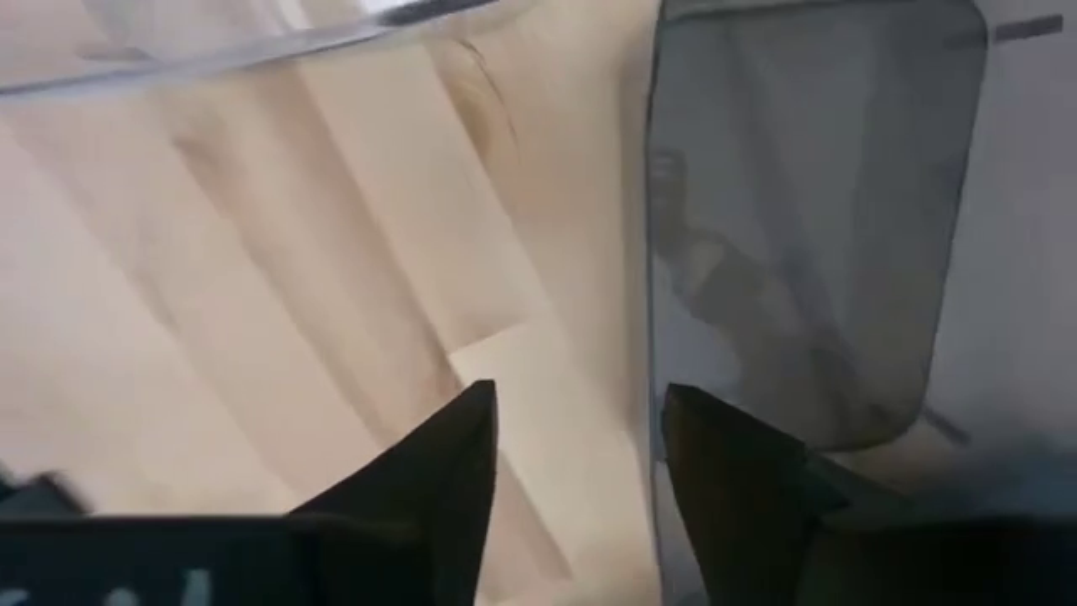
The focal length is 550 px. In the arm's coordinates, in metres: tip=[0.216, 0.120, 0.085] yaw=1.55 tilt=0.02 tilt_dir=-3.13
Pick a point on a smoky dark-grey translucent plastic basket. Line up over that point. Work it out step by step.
Smoky dark-grey translucent plastic basket: at (808, 219)
Going straight down, the gripper lands at: (567, 261)
Gap right in the picture ≈ 0.092 m
Gap up in the picture ≈ 0.017 m
Picture right, in the arm's axes = (cos(yaw), sin(yaw)) = (cos(1.55), sin(1.55)) = (0.021, 1.000)
Picture up, in the arm's axes = (-sin(yaw), cos(yaw)) = (-1.000, 0.021)
Move = gap right * picture right + gap up * picture up = 0.092 * (0.021, 1.000) + 0.017 * (-1.000, 0.021) = (-0.015, 0.092) m
New position = tip + move = (0.216, 0.120) + (-0.015, 0.092) = (0.201, 0.212) m
Length of the move = sqrt((-0.015)^2 + 0.092^2) = 0.093 m
Lined up before moving (within 0.02 m)? 0.093 >= 0.02, so no
